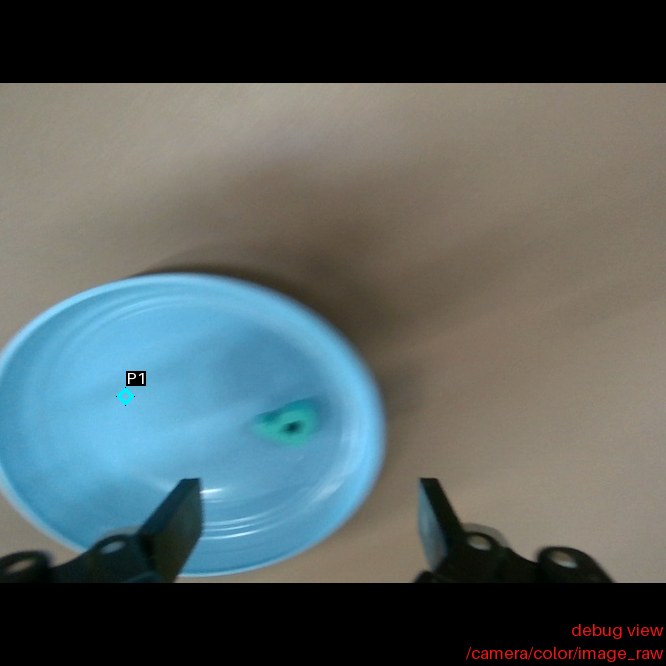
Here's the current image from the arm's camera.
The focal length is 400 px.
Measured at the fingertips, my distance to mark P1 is 4.6 inches.
